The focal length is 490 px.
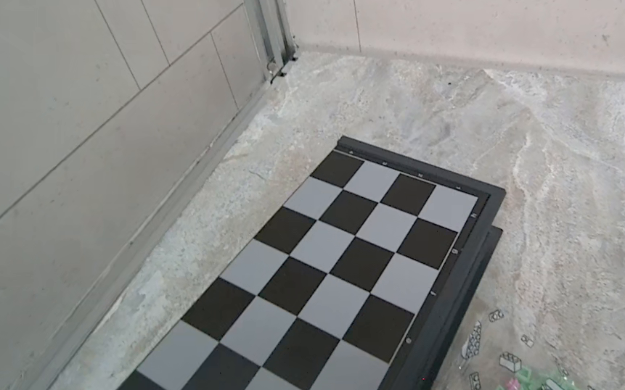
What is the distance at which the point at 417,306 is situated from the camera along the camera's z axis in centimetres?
25.3

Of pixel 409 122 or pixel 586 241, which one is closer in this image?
pixel 586 241

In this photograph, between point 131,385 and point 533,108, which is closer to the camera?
point 131,385

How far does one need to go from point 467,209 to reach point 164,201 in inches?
11.26

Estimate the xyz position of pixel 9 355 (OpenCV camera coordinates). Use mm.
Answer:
(-187, 94, 380)

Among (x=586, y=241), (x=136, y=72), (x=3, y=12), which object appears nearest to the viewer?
(x=586, y=241)

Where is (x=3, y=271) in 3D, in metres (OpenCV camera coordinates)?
(-0.186, 0.042, 0.366)

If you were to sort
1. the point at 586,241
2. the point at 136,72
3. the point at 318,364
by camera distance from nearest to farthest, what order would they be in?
the point at 318,364
the point at 586,241
the point at 136,72

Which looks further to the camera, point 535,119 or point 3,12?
point 535,119

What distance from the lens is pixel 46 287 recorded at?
393mm

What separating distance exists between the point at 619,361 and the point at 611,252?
7.0cm

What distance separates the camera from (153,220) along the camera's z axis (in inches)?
18.17

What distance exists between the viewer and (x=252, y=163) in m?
0.412

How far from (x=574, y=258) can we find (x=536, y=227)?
0.032 metres

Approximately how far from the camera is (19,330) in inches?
15.06

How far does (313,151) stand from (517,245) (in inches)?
7.12

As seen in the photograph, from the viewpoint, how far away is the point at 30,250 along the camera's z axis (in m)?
0.379

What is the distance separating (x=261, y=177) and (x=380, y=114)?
11.3cm

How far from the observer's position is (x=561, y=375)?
0.237 metres

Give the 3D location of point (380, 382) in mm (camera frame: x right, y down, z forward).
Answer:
(34, 81, 233)

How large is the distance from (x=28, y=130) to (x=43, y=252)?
7.9 cm

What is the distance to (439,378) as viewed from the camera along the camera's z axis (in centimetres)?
24.9

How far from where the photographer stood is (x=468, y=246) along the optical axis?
0.883 feet
